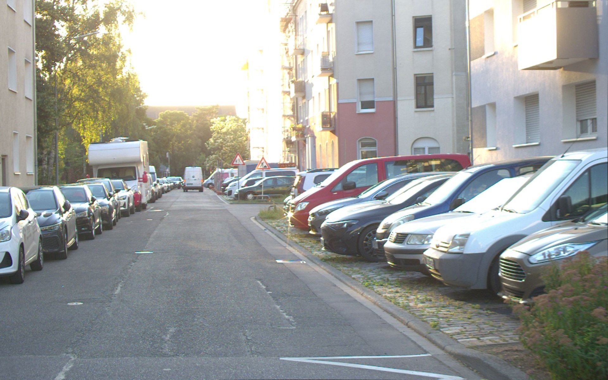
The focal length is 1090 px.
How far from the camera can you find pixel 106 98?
5943 cm

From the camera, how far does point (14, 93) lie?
38855 millimetres

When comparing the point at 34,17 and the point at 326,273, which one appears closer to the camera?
the point at 326,273

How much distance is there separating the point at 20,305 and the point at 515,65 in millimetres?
20287

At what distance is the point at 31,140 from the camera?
42.4 metres

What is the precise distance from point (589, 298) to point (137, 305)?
22.9 feet

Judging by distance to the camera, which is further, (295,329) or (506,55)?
(506,55)

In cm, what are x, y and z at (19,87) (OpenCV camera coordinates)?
(-1038, -361, 3995)

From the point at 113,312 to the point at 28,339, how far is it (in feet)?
7.12

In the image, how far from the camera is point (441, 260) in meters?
13.2

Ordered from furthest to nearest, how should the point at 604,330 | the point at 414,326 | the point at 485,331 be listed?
the point at 414,326
the point at 485,331
the point at 604,330

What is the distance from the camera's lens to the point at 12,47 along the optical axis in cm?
3854

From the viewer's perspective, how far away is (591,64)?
984 inches

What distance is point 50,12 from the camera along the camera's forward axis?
53.8 meters

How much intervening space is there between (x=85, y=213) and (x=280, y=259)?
4.85 metres

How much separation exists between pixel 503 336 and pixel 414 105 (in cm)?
5471

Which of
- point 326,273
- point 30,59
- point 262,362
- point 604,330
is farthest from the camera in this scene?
point 30,59

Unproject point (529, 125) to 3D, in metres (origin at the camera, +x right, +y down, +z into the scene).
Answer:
(6.32, -1.68, 30.06)

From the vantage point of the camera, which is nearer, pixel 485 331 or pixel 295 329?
pixel 485 331

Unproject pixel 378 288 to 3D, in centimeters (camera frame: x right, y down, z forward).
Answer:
(107, 142, 1516)

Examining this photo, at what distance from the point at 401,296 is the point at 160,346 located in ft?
15.3

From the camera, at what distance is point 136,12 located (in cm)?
6216

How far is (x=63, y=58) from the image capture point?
179 ft
